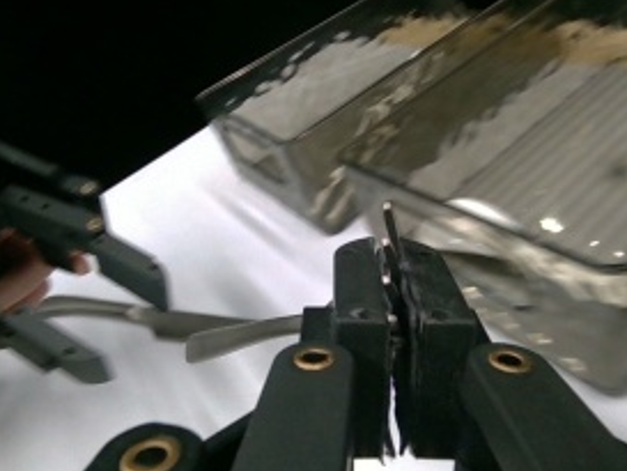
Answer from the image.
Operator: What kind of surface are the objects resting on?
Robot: A plain white surface
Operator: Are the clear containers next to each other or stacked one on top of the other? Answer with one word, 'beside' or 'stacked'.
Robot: Beside
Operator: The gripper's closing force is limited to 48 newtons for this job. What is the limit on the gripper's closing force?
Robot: 48 newtons
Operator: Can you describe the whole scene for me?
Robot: A black gripper with brass-coloured fittings is in the foreground, over a white surface with a dark background behind it. Clear, shiny containers sit at the upper right, and pale grey utensil-like pieces lie to the left. Another black gripper is at the left edge, with someone's fingers partly visible beside it.
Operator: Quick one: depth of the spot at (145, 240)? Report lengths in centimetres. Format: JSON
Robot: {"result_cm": 42.7}
